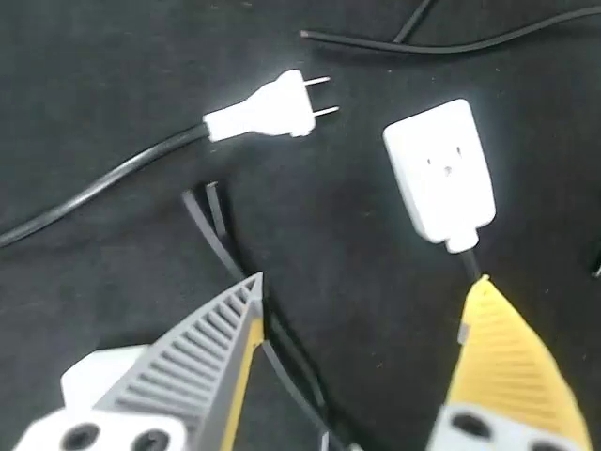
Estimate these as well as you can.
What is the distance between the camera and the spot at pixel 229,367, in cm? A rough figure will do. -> 9
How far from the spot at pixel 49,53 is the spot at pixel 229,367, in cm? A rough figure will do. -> 15
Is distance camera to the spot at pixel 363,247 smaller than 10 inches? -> yes
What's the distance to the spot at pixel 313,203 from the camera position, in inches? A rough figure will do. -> 7
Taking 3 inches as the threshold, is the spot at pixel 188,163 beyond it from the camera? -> yes
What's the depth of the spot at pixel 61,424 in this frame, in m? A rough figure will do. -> 0.07
